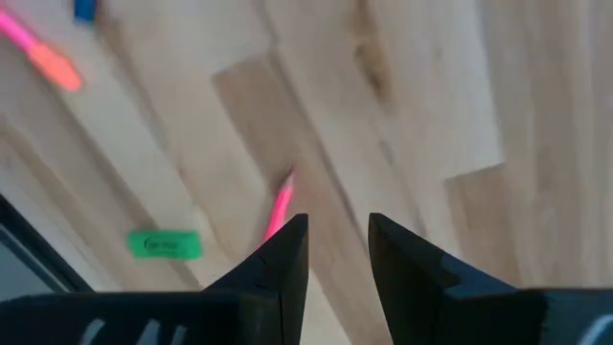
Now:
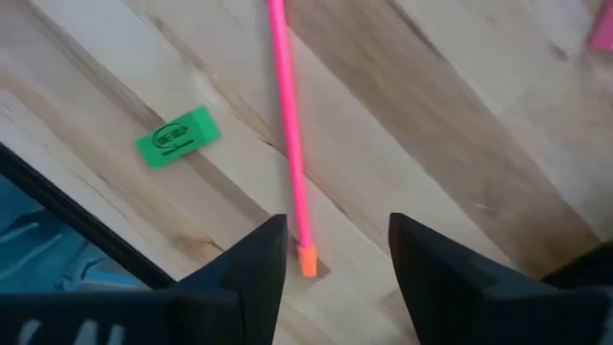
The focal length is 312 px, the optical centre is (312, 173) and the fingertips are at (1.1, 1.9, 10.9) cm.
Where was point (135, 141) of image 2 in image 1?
[127, 232]
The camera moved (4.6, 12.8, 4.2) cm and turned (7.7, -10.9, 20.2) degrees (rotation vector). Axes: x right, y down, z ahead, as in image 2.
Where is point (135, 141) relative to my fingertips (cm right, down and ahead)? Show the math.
Match in image 1: (127, 232)
Lens distortion: small
With the camera's turn undone = (127, 232) rotated by (-7.7, 10.9, -20.2) degrees = (229, 318)
Shift in y = 318 - 141 = 177 px
Pixels from centre = 318 - 173 = 145 px
Depth = (focal length * move down - pixels from centre * move ahead) / shift = (312 * 12.8 - 145 * 4.2) / 177 = (3993.6 - 609) / 177 = 3384.6 / 177 = 19.1 cm
Right of the camera = (x - centre x) * depth / focal length = (135 - 312) * 19.1 / 312 = -10.8 cm
Down from the camera = (y - centre y) * depth / focal length = (141 - 173) * 19.1 / 312 = -2.0 cm
From the fingertips = (right, down, depth) - fingertips = (-10.8, -2.0, 19.1) - (1.1, 1.9, 10.9) = (-11.9, -3.9, 8.2) cm
Would the fingertips close on that exact spot? no
